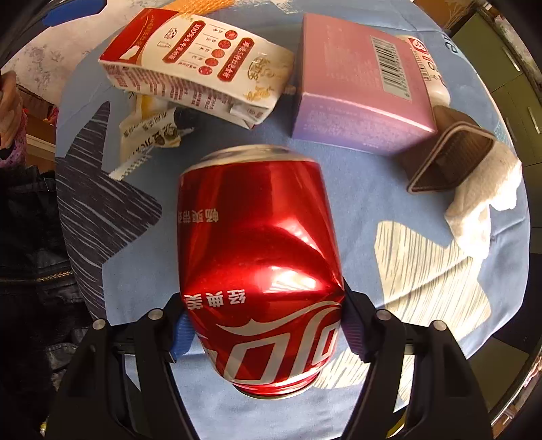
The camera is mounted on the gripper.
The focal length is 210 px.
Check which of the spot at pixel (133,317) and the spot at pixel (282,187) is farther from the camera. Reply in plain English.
Between the spot at pixel (133,317) and the spot at pixel (282,187), the greater distance from the camera belongs to the spot at pixel (133,317).
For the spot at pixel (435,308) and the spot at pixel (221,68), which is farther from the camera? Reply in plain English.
For the spot at pixel (435,308) versus the spot at pixel (221,68), the deeper object is the spot at pixel (435,308).
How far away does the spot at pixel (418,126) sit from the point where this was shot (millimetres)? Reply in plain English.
The spot at pixel (418,126) sits 85 millimeters from the camera.
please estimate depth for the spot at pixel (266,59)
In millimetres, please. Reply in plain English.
The spot at pixel (266,59) has a depth from the camera of 95 millimeters.
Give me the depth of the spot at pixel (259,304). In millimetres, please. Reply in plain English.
The distance between the camera and the spot at pixel (259,304) comes out to 77 millimeters.
